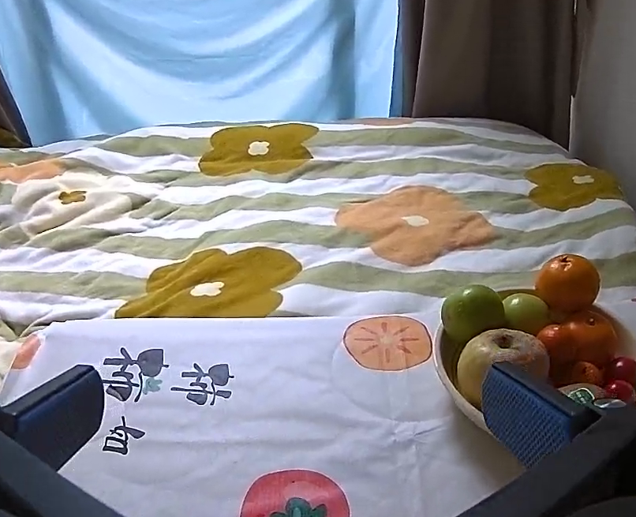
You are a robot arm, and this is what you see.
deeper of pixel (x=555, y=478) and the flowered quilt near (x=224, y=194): the flowered quilt near (x=224, y=194)
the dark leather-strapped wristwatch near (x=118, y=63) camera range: not in frame
